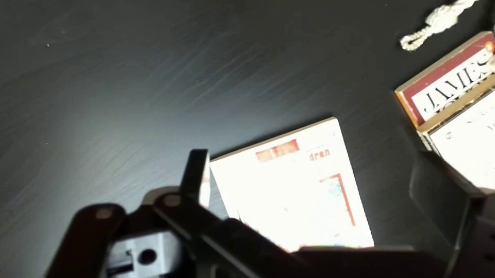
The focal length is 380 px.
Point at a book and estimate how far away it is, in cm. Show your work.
Position in the image: (433, 89)
Edge pixels: (439, 59), (463, 93)
Size in pixels = √((463 - 439)² + (93 - 59)²) = 42 px
True size ≈ 4.2 cm
Depth = focal length × true size / size in pixels = 380 × 4.2 / 42 = 38.0 cm
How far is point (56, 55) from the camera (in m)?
0.350
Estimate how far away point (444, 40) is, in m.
0.380
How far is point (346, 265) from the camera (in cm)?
9.0
